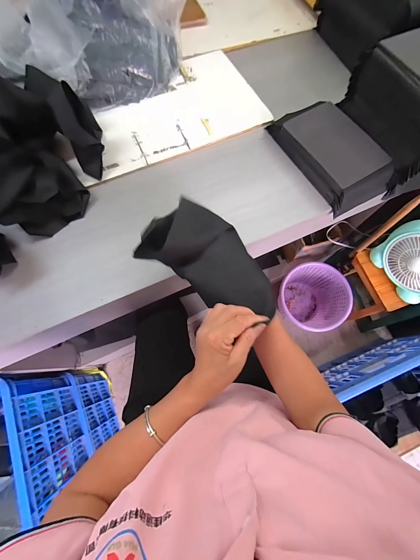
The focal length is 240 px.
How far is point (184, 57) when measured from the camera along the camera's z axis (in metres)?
0.699

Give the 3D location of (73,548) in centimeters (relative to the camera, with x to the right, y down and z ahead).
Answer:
(-12.4, 24.4, 21.9)

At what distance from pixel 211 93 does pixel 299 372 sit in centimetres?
73.0

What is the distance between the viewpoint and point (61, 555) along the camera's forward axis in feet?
0.699

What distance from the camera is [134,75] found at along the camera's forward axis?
60.5cm

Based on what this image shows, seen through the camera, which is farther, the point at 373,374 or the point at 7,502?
the point at 373,374

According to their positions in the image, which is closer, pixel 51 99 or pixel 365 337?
pixel 51 99

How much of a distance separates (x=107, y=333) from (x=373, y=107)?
1086mm

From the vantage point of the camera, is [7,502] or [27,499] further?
[7,502]

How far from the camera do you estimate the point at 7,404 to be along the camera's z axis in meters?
0.535

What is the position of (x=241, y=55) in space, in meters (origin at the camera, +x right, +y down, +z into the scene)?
(0.089, -0.645, 0.692)

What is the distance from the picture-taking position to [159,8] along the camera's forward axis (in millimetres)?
686

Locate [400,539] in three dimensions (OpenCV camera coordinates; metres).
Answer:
(0.132, 0.180, 0.167)

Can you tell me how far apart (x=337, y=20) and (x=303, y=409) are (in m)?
0.988

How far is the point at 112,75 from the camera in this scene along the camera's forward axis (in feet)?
1.944

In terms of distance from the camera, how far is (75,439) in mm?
728

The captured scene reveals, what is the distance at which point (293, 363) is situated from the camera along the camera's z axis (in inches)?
15.14

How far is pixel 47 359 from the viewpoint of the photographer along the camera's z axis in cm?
78.4

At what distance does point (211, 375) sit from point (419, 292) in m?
0.792

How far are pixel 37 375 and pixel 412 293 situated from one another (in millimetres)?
1216

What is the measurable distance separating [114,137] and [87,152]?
0.120m

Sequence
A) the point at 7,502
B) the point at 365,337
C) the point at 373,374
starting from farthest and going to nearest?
the point at 365,337 → the point at 373,374 → the point at 7,502

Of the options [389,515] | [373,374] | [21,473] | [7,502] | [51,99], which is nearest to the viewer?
[389,515]
